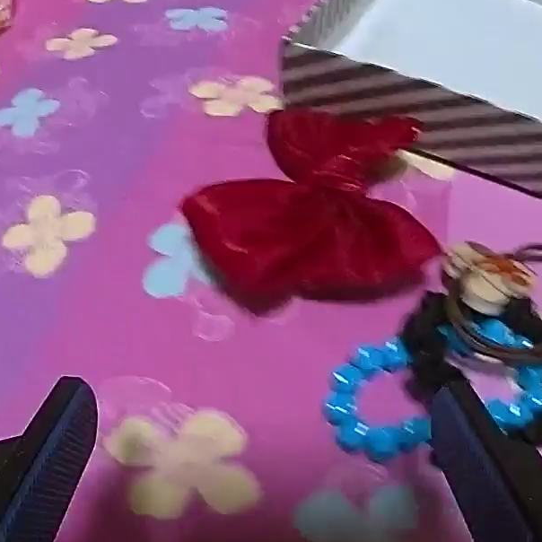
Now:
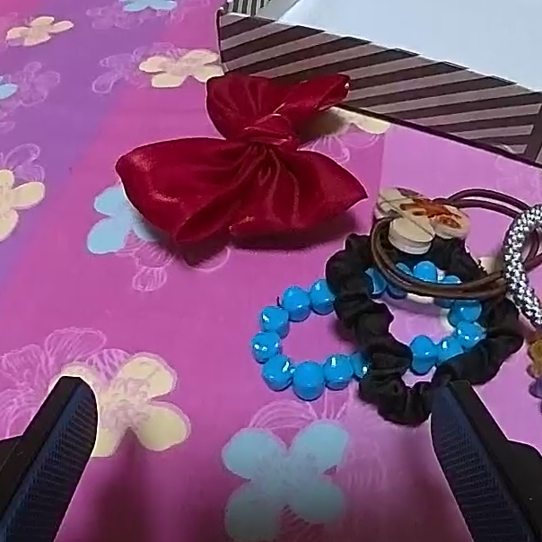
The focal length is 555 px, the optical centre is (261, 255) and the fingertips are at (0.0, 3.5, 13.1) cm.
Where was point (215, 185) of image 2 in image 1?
[287, 234]
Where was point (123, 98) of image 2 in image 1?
[175, 124]
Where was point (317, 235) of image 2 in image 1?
[389, 289]
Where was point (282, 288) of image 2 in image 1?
[355, 345]
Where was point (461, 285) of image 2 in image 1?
[532, 348]
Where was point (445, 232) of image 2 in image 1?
[516, 291]
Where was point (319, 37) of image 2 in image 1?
[389, 76]
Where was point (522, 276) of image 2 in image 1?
out of view
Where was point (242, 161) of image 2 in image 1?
[313, 208]
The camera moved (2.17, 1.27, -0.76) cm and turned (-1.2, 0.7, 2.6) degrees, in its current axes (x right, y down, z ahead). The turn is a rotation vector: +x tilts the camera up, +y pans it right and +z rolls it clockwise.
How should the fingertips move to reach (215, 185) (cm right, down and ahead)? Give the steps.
In image 1: (287, 234)
Lens distortion: small
Corrected for the turn = (287, 234) rotated by (1.2, -0.7, -2.6) degrees = (279, 221)
Disparity in x = 279 − 215 = 64 px
Pixels from centre = 279 − 261 = 18 px
Depth = (focal length × move right − pixels from centre × move ahead) ÷ disparity = (555 × 2.17 − 18 × (-0.76)) ÷ 64 = (1204.35 − (-13.68)) ÷ 64 = 1218.03 ÷ 64 = 19.0 cm
Right of the camera = (x − centre x) × depth ÷ focal length = (215 − 261) × 19.0 ÷ 555 = -1.6 cm
Down from the camera = (y − centre y) × depth ÷ focal length = (185 − 255) × 19.0 ÷ 555 = -2.4 cm
From the fingertips = (right, down, depth) − fingertips = (-1.6, -2.4, 19.0) − (0.0, 3.5, 13.1) = (-1.6, -5.9, 5.9) cm
Is that point where the fingertips would close? no
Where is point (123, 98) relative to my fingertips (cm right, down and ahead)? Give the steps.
In image 1: (175, 124)
Lens distortion: too large to triangulate
Depth by eye ≈ 25.7 cm
Right of the camera ≈ -6.7 cm
Down from the camera ≈ -7.6 cm
From the fingertips = (right, down, depth) − fingertips = (-6.7, -7.6, 25.7) − (0.0, 3.5, 13.1) = (-6.7, -11.1, 12.6) cm
Is that point where the fingertips would close? no
